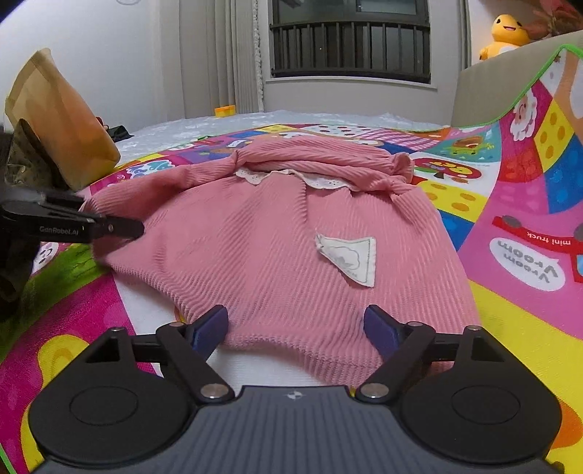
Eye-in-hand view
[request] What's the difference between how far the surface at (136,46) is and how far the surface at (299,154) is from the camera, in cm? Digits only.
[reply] 97.7
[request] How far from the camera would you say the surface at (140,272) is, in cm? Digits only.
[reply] 17.0
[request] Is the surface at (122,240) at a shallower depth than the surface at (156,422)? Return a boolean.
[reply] false
